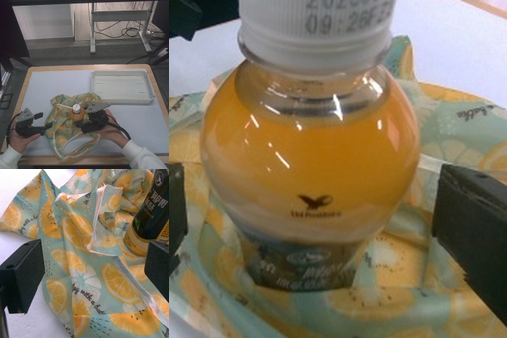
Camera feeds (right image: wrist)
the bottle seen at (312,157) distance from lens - 7 centimetres
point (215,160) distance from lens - 8 centimetres
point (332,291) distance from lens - 12 centimetres
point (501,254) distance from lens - 8 centimetres
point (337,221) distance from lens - 8 centimetres
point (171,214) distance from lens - 8 centimetres
